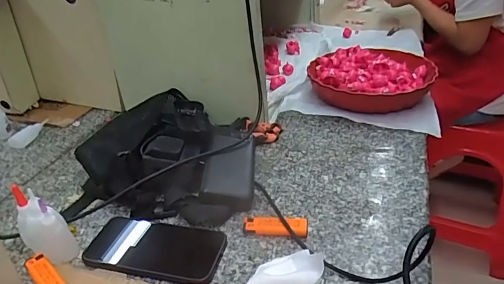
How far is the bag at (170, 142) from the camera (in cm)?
63.2
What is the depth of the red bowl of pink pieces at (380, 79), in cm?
81.5
